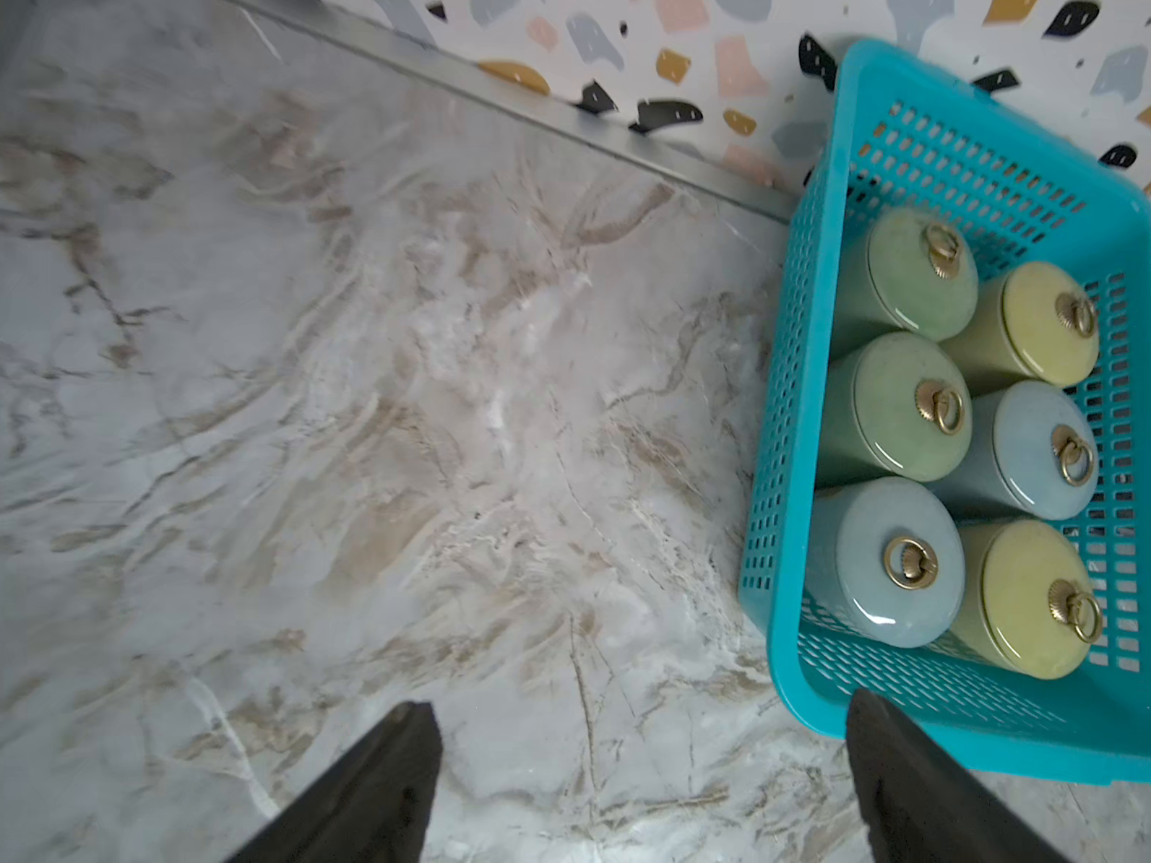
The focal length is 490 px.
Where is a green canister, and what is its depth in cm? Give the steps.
Pixel: (909, 280)
Opposite edges: (886, 211), (906, 330)
Size in the image = sqrt((906 - 886)**2 + (330 - 211)**2) = 121 px
Actual size ~ 6.9 cm
Distance = focal length * actual size / size in the image = 490 * 6.9 / 121 = 27.9 cm
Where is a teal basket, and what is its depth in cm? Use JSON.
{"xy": [928, 148], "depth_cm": 31.6}
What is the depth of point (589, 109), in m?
0.351
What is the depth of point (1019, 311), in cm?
29.4
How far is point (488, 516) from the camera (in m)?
0.277
